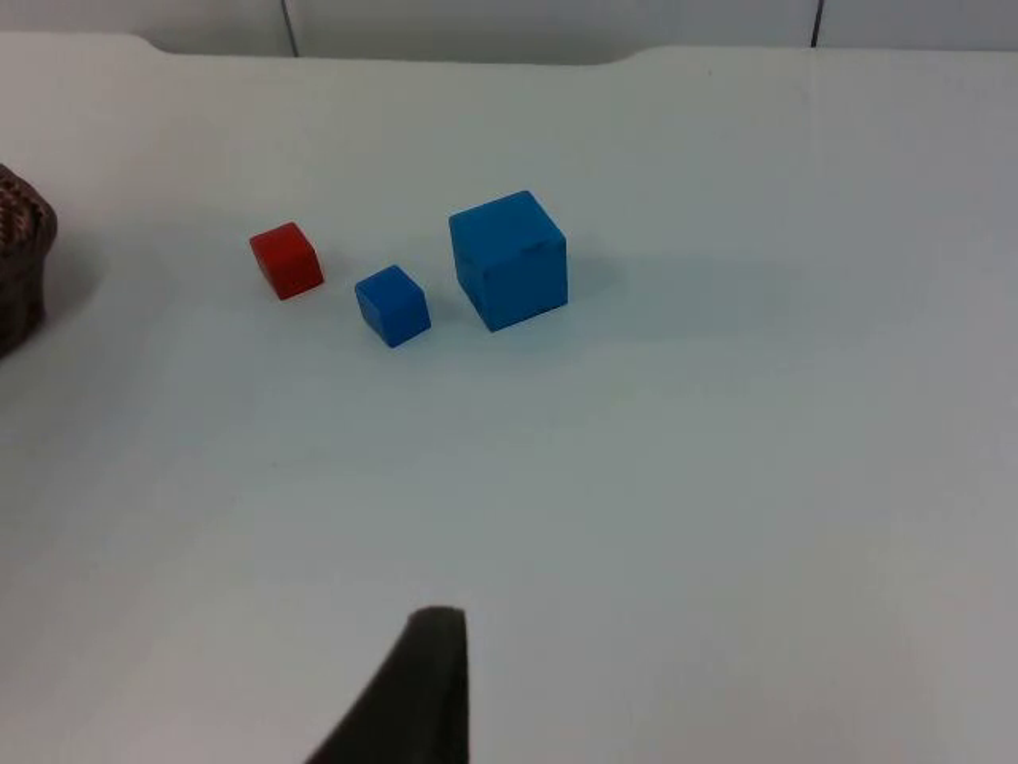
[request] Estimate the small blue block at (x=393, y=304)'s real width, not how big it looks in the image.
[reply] 3.8 cm wide.
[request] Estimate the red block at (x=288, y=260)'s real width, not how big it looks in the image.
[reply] 3.3 cm wide.
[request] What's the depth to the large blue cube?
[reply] 51.3 cm.
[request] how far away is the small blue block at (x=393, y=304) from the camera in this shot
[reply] It's roughly 52.7 cm from the lens.
